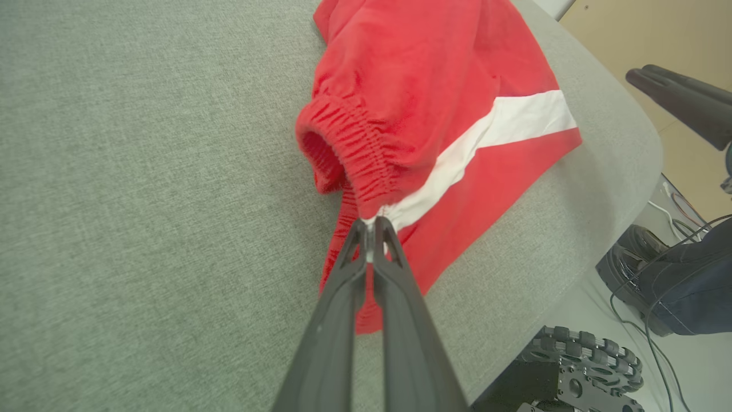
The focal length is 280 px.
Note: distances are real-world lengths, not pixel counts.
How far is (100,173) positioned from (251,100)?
9.1 cm

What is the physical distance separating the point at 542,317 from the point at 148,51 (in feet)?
1.073

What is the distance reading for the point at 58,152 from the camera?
5.10 inches

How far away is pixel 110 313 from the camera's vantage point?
115 mm

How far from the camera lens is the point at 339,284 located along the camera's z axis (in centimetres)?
7.5

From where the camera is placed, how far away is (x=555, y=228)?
0.239 meters

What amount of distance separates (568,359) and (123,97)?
23.47 inches

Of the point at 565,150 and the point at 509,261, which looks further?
the point at 565,150

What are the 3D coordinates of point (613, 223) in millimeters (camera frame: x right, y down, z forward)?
(251, 6, 276)

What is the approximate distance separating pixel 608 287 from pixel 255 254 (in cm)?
100.3

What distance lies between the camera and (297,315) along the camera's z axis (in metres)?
0.142

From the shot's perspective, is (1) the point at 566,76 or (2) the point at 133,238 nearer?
(2) the point at 133,238

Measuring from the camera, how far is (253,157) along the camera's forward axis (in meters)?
0.162

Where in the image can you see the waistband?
(343, 149)

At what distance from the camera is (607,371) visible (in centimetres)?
40.4

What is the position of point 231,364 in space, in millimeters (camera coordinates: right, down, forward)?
(-62, 67, 125)

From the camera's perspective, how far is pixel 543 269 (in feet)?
0.721
